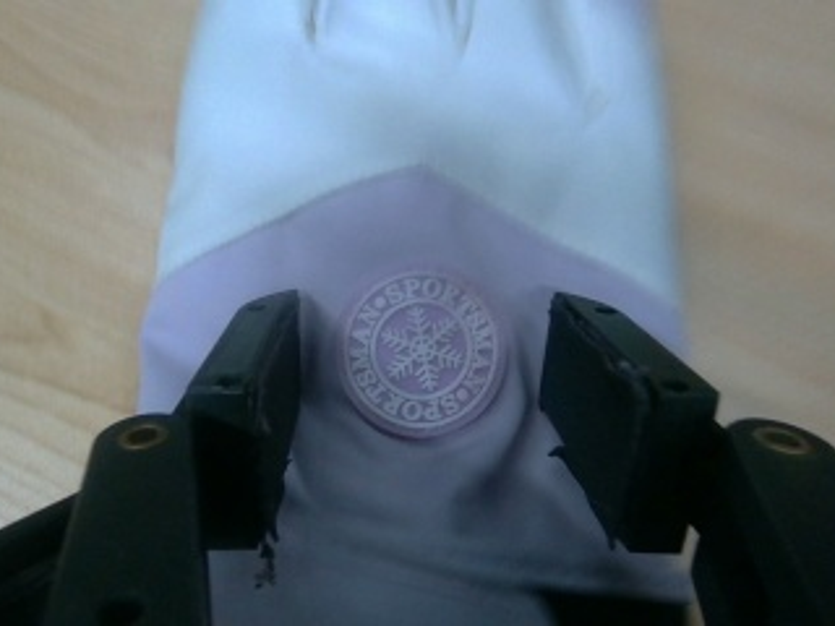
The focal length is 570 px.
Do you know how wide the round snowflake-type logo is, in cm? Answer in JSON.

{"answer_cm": 3.2}

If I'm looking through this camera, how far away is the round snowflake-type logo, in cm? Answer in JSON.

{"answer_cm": 11.1}

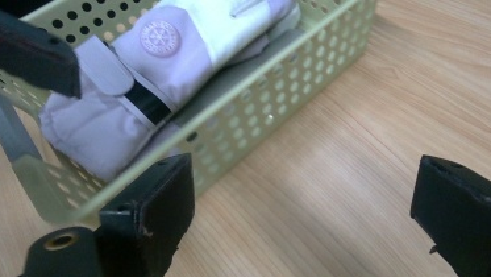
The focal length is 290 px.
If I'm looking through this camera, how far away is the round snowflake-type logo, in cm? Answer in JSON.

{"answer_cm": 22.8}

